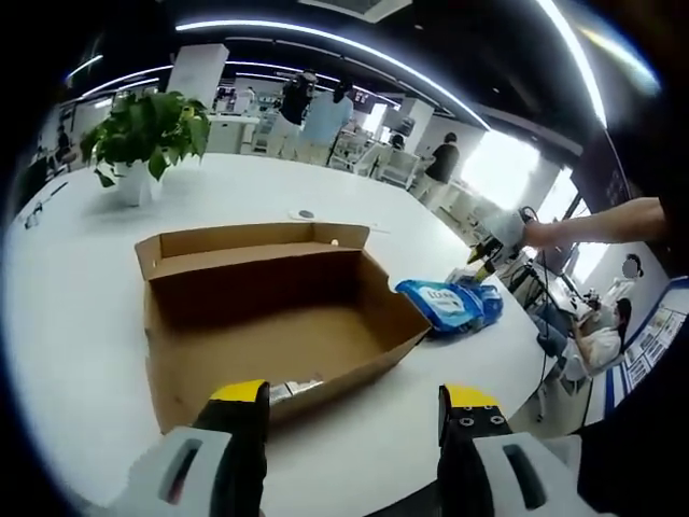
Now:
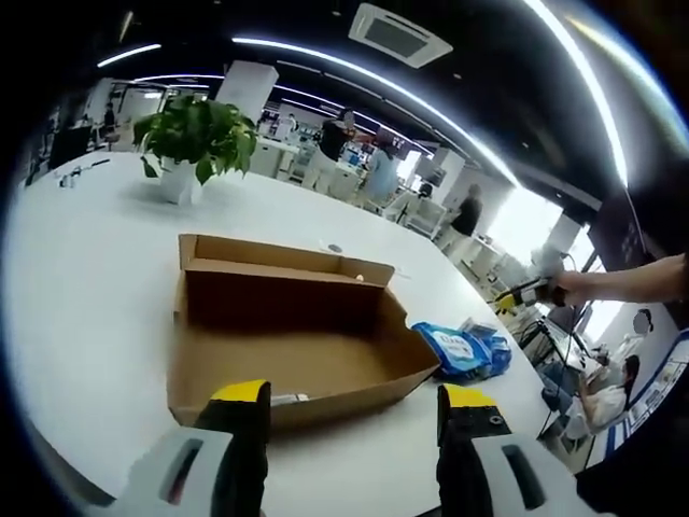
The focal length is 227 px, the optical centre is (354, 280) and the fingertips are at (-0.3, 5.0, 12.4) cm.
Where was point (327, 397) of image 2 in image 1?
[322, 384]
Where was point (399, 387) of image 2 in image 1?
[392, 355]
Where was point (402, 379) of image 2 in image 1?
[391, 351]
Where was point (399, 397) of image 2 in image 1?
[393, 365]
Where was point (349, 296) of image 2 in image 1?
[325, 266]
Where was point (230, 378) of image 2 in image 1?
[217, 377]
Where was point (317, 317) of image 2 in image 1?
[295, 293]
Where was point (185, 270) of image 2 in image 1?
[149, 280]
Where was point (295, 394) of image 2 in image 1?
[285, 383]
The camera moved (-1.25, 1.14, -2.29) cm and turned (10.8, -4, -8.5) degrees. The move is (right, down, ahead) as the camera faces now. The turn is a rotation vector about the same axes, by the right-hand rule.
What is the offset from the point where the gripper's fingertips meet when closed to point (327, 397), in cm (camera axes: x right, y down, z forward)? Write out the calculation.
In image 1: (322, 384)
Lens distortion: small
Without the rotation = (322, 384) rotated by (-10.8, 4, 8.5) degrees = (315, 434)
Disparity in y = 434 - 397 = 37 px
Pixels from centre = 434 - 280 = 154 px
Depth = (focal length * move down - pixels from centre * move ahead) / disparity = (227 * 1.14 - 154 * (-2.29)) / 37 = (258.78 - (-352.66)) / 37 = 611.44 / 37 = 16.5 cm
Right of the camera ~ -2.2 cm
Down from the camera ~ 9.5 cm
From the fingertips = (right, down, depth) - fingertips = (-2.2, 9.5, 16.5) - (-0.3, 5.0, 12.4) = (-1.9, 4.5, 4.1) cm
Between the fingers? no
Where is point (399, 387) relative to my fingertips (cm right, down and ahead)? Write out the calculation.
In image 1: (392, 355)
Lens distortion: too large to triangulate
Depth ~ 23.7 cm
Right of the camera ~ 5.2 cm
Down from the camera ~ 12.2 cm
From the fingertips = (right, down, depth) - fingertips = (5.2, 12.2, 23.7) - (-0.3, 5.0, 12.4) = (5.5, 7.2, 11.3) cm
Between the fingers? no
